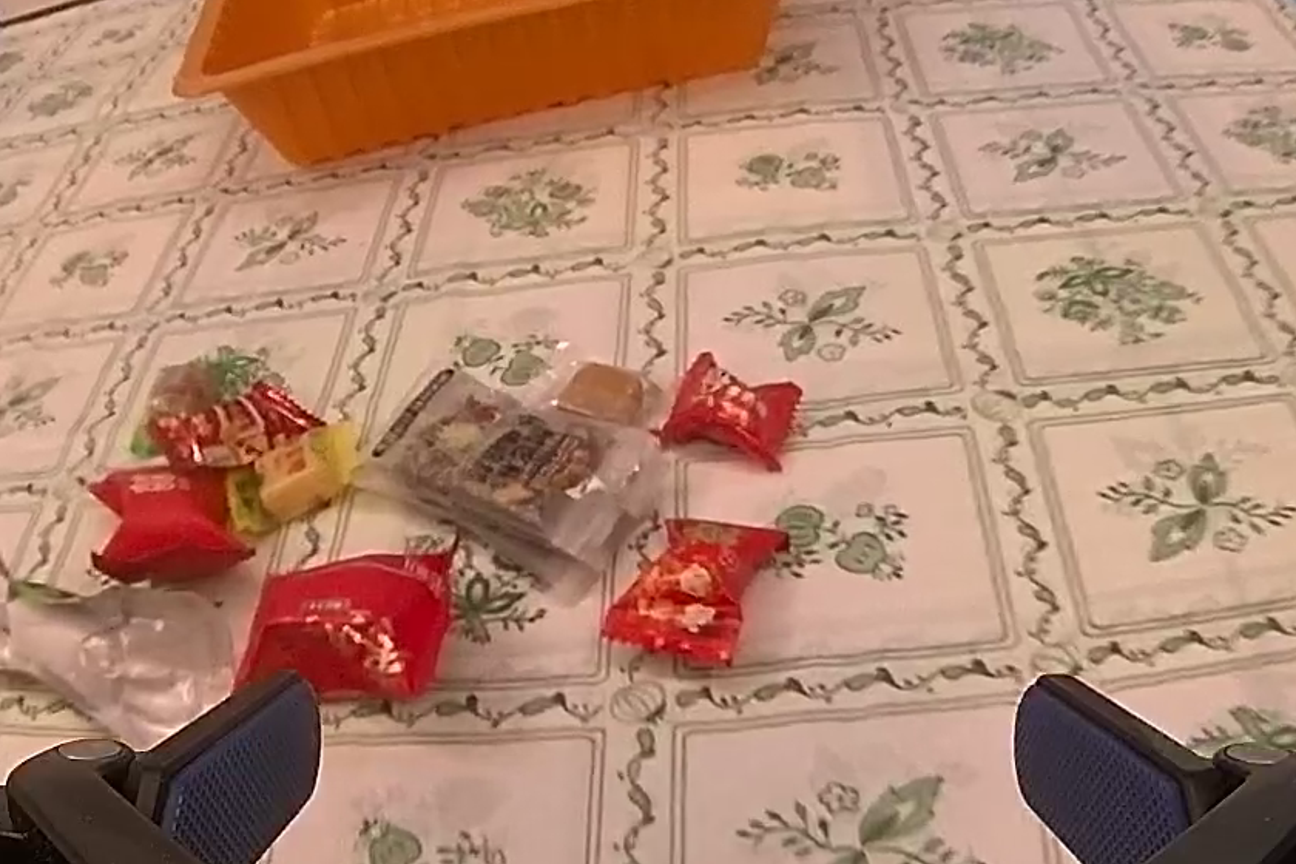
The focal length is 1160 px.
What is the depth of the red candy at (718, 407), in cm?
32.7
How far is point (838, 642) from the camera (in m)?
0.280
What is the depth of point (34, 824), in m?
0.074
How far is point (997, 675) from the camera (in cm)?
26.6
